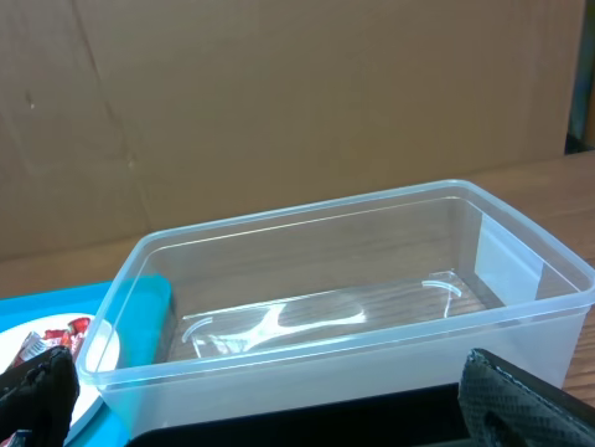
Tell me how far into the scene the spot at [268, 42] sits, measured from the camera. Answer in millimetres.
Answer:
It's 535 millimetres away.
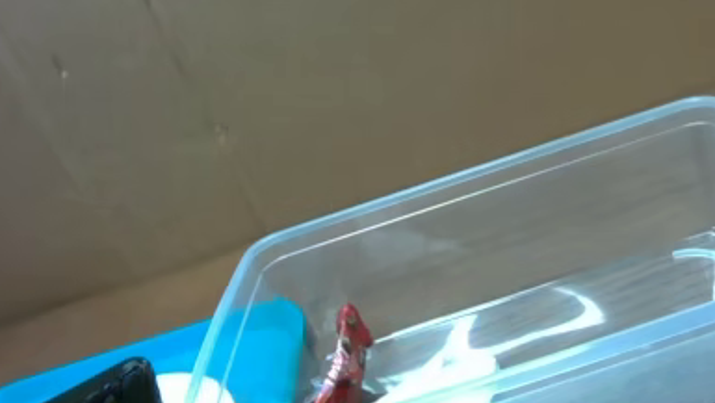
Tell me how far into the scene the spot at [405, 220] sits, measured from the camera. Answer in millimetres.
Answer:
It's 407 millimetres away.
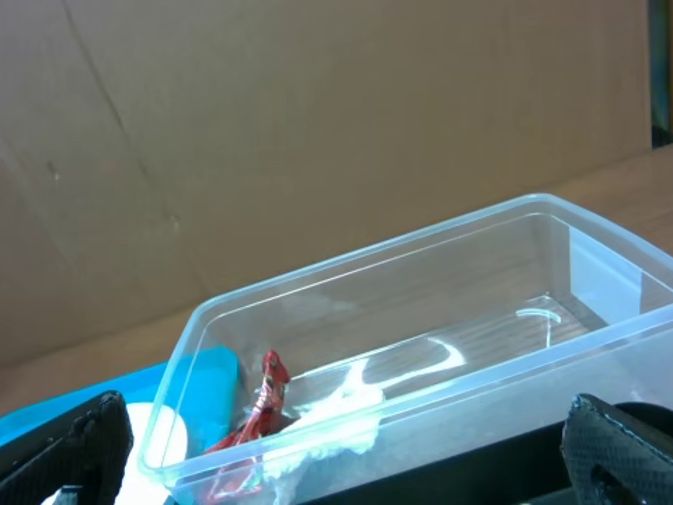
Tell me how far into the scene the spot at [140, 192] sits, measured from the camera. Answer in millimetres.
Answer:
It's 579 millimetres away.
